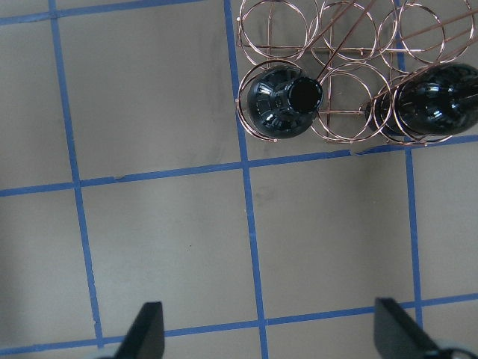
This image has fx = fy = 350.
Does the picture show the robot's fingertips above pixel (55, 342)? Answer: Yes.
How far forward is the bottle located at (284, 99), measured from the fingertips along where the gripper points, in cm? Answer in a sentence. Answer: In the pointing direction, the distance still to close between the jaws and the bottle located at (284, 99) is 13.6 cm.
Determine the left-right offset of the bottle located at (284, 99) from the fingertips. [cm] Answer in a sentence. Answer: Taken left-right from the claw, the bottle located at (284, 99) is located 2.4 cm right.
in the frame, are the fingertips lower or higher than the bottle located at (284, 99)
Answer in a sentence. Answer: In the frame, the fingertips appear lower than the bottle located at (284, 99).
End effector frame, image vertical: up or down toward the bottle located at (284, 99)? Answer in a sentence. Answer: Judging by the wrist camera, the tool tip reaches alignment with the bottle located at (284, 99) by moving up.
